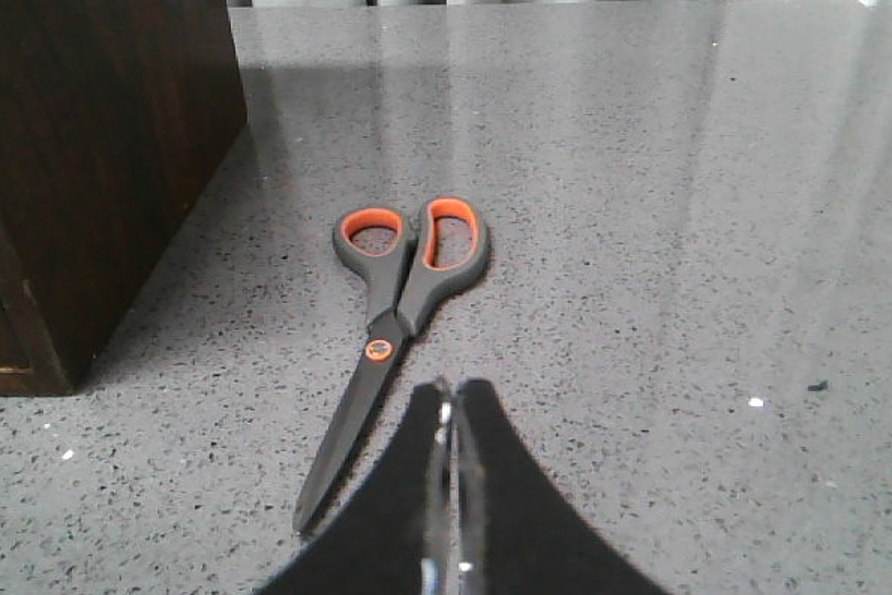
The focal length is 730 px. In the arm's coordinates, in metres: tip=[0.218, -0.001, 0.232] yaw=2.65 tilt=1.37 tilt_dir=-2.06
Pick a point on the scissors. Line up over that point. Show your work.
Scissors: pixel (395, 325)
Where the gripper would land: below the image
Offset right in the image ≈ -0.026 m
Offset up in the image ≈ 0.159 m
Image right, in the arm's axes = (cos(yaw), sin(yaw)) = (cos(2.65), sin(2.65)) = (-0.882, 0.472)
Image up, in the arm's axes = (-sin(yaw), cos(yaw)) = (-0.472, -0.882)
Move = offset right × image right + offset up × image up = -0.026 × (-0.882, 0.472) + 0.159 × (-0.472, -0.882) = (-0.052, -0.153) m
New position = tip + move = (0.218, -0.001) + (-0.052, -0.153) = (0.166, -0.154) m
Length of the move = √((-0.052)² + (-0.153)²) = 0.162 m
Lined up before moving (within 0.02 m)? 0.162 ≥ 0.02, so no
